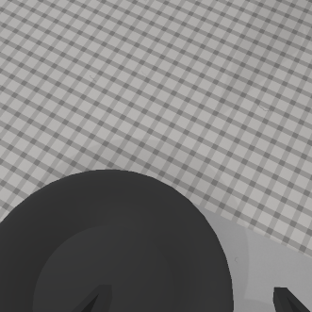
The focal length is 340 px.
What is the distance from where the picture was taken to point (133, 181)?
21.0 cm

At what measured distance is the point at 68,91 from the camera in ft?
0.828

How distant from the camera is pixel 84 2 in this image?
276 mm

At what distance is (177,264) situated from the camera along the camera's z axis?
20.1 centimetres

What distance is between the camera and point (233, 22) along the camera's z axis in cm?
25.7
